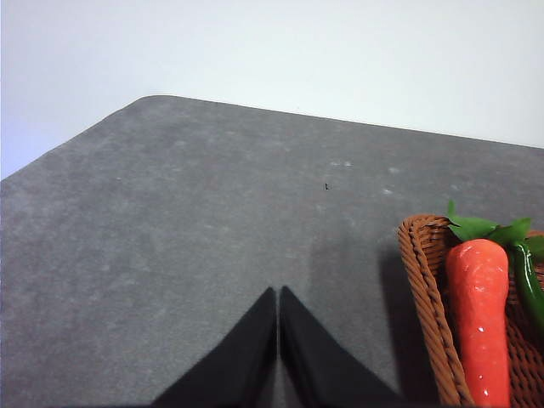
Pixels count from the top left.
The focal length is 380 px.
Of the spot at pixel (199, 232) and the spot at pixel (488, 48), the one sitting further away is the spot at pixel (488, 48).
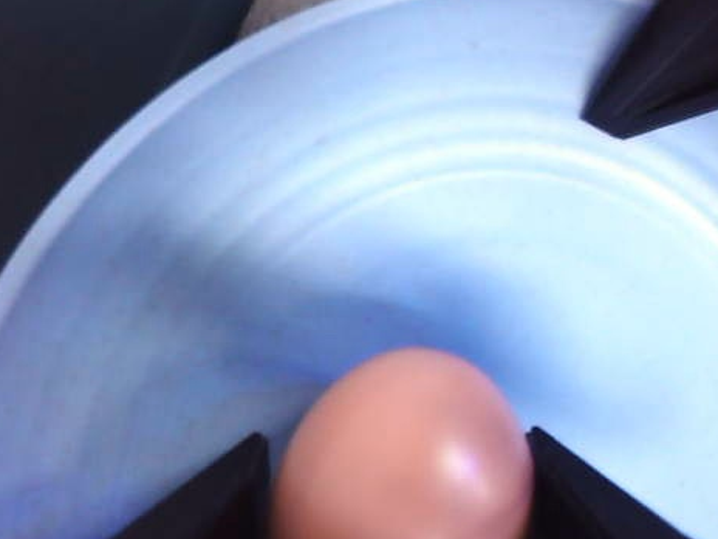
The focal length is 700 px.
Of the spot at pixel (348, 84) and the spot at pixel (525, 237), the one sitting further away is the spot at pixel (525, 237).
